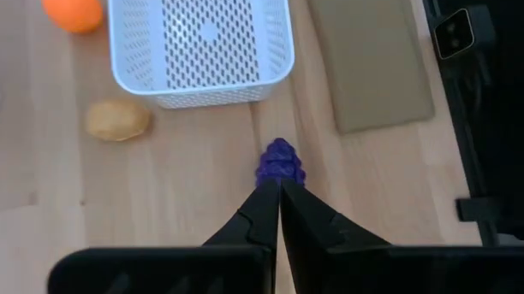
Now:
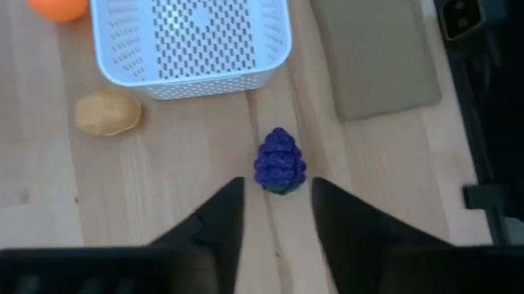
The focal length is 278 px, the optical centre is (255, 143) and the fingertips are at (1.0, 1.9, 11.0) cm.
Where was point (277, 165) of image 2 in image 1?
[277, 174]
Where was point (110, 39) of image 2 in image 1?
[124, 50]
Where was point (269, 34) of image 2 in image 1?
[273, 50]
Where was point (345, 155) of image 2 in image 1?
[343, 166]
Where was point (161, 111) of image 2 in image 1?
[168, 119]
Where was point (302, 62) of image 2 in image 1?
[304, 75]
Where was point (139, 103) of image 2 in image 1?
[147, 111]
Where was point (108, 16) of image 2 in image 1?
[123, 28]
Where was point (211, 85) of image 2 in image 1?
[217, 95]
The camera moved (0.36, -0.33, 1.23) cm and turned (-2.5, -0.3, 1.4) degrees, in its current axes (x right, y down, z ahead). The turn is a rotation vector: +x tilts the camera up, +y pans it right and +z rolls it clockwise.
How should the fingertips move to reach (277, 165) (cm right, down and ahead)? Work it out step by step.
Same point in image 1: (277, 174)
Lens distortion: small
With the camera's turn undone = (277, 174) rotated by (2.5, 0.3, -1.4) degrees = (279, 161)
Parallax in y = 161 − 165 = -4 px, too small to triangulate
Depth ≈ 25.0 cm
Right of the camera = (x − centre x) × depth / focal length = (277 − 255) × 25.0 / 278 = 2.0 cm
Down from the camera = (y − centre y) × depth / focal length = (165 − 143) × 25.0 / 278 = 2.0 cm
From the fingertips = (right, down, depth) − fingertips = (2.0, 2.0, 25.0) − (1.0, 1.9, 11.0) = (1.0, 0.1, 14.0) cm
Between the fingers? no
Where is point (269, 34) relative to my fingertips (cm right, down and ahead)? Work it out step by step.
Same point in image 1: (273, 50)
Lens distortion: small
With the camera's turn undone = (273, 50) rotated by (2.5, 0.3, -1.4) degrees = (272, 36)
Parallax in x = 272 − 269 = 3 px, too small to triangulate
Depth ≈ 27.0 cm
Right of the camera = (x − centre x) × depth / focal length = (269 − 255) × 27.0 / 278 = 1.4 cm
Down from the camera = (y − centre y) × depth / focal length = (34 − 143) × 27.0 / 278 = -10.6 cm
From the fingertips = (right, down, depth) − fingertips = (1.4, -10.6, 27.0) − (1.0, 1.9, 11.0) = (0.4, -12.5, 16.0) cm
Between the fingers? no
